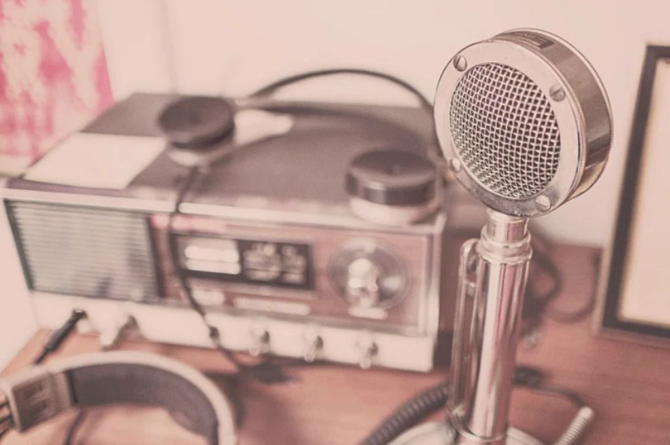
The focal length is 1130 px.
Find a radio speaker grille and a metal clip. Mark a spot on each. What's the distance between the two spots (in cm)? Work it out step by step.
Radio speaker grille: pixel (85, 250), depth ≈ 74.1 cm
Metal clip: pixel (462, 317), depth ≈ 62.4 cm
Difference in the image plane ≈ 23.6 cm
Depth difference = 74.1 - 62.4 = 11.7 cm
Distance = √(difference in the image plane² + depth difference²) = √(23.6² + 11.7²) = 26.3 cm
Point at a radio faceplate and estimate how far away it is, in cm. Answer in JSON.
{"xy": [309, 267], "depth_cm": 71.3}
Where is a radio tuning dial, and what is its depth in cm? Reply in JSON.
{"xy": [368, 276], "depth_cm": 69.8}
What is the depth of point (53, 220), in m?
0.736
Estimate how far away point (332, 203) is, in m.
0.701
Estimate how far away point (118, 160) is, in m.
0.759
